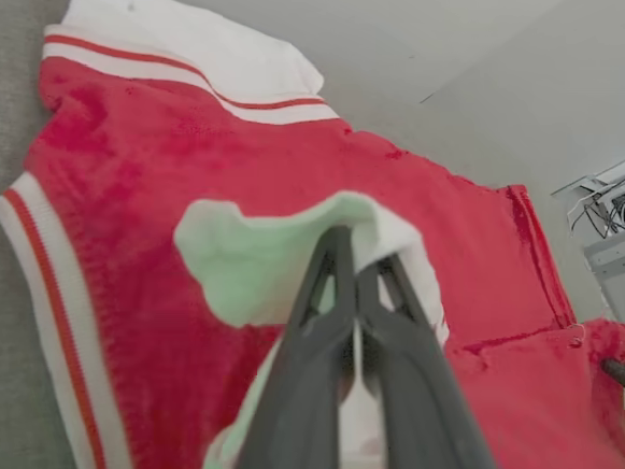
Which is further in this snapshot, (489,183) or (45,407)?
(489,183)

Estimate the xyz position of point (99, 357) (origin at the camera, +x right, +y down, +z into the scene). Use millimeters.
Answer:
(-61, 35, 162)

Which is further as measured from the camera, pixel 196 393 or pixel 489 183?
pixel 489 183

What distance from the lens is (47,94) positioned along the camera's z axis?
0.186 metres

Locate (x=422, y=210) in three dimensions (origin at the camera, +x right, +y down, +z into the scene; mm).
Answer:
(68, -15, 325)

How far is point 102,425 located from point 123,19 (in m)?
0.162

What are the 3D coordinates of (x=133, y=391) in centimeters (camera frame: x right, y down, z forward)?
(-5.2, 4.5, 16.5)

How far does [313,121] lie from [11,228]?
0.544ft

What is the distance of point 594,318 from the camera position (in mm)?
448

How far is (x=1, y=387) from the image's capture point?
146 mm

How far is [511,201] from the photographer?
439 millimetres

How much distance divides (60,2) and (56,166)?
83mm

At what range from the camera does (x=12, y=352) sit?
150 mm

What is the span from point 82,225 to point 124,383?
49 millimetres

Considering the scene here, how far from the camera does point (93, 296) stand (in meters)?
0.167

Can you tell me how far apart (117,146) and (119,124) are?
0.010 meters

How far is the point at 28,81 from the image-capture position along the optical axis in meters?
0.185

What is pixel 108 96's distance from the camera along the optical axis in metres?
0.196

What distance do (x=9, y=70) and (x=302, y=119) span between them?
140 mm

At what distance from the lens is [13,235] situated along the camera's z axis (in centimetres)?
16.1
